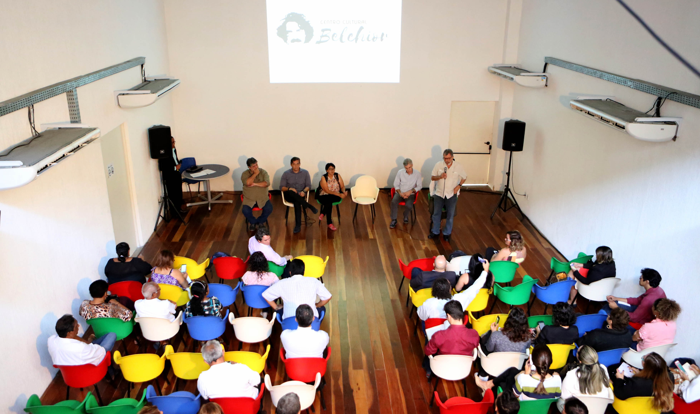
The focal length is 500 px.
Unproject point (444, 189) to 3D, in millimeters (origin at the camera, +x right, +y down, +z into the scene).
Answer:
(1563, -283, 8312)

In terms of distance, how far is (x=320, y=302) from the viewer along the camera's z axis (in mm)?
5645

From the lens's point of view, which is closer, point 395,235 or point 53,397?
point 53,397

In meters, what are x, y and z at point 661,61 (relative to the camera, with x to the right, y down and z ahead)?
(3.39, -1.59, 5.50)

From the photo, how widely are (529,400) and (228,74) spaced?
26.5 feet

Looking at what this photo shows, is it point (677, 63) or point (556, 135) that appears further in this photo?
point (556, 135)

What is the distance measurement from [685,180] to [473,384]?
303 centimetres

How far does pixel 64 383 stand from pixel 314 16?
744 centimetres

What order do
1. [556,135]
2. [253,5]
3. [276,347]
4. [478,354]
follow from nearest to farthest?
[478,354], [276,347], [556,135], [253,5]

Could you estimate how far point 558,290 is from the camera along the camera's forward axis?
19.2 ft

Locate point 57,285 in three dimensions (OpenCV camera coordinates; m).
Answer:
(-3.03, 0.82, 5.23)

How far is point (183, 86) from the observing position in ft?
32.3

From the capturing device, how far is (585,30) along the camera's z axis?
280 inches

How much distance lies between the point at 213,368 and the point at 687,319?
184 inches

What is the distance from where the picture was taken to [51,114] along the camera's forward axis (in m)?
5.18

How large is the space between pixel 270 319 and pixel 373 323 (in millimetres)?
1257

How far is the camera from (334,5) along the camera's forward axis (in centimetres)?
959

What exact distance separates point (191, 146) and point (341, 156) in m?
3.05

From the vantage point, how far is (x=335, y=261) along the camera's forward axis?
25.4ft

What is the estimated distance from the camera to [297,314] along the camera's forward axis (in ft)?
15.0

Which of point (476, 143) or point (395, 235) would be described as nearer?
point (395, 235)

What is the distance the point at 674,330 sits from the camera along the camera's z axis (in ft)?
16.0

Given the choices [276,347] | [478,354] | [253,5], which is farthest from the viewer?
[253,5]
